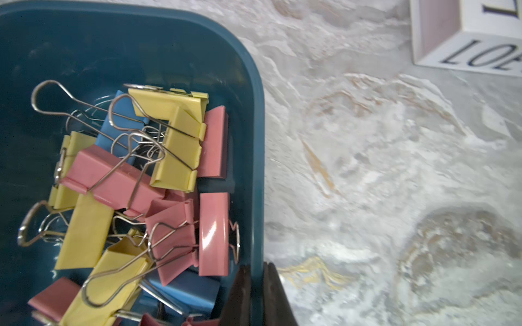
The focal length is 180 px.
Reading the picture as a north-up map, is the blue binder clip at <124, 107> further south than the yellow clip at <86, 235>?
no
If the blue binder clip at <124, 107> and the pink clip at <213, 161> were packed in a box in reverse order from how the photo shows them, which side would the pink clip at <213, 161> be on, left or right?
left
From the camera's view, which side of the pink clip at <213, 161> should you push, right or left, to slide it away from the yellow clip at <86, 235>?
left
If the items were numbered upward starting from the bottom of the picture, which of the blue binder clip at <124, 107> or the yellow clip at <86, 235> gets the larger number?
the blue binder clip
